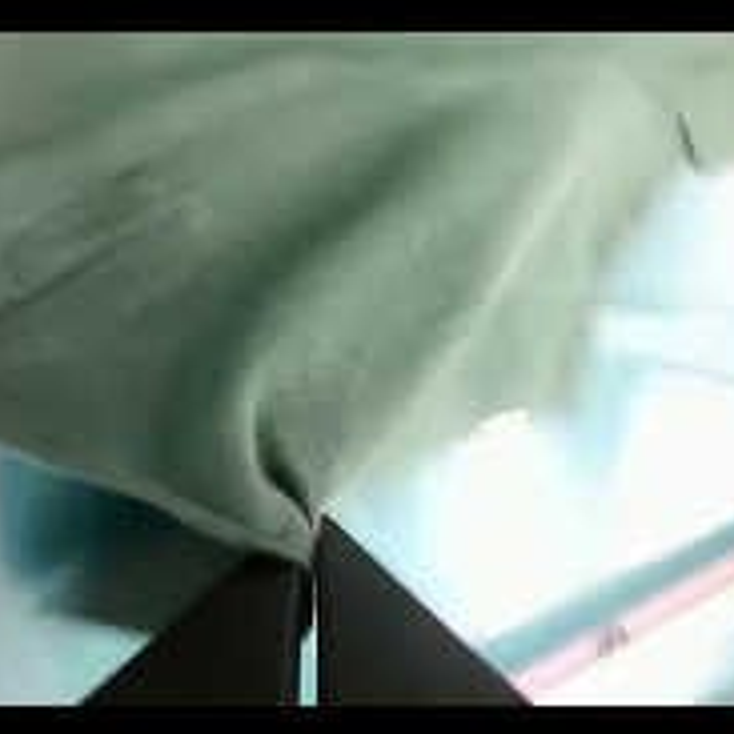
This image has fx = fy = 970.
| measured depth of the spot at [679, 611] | 42.3 centimetres. |
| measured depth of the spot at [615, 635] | 40.4 centimetres. |
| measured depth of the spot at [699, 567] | 41.6 centimetres. |
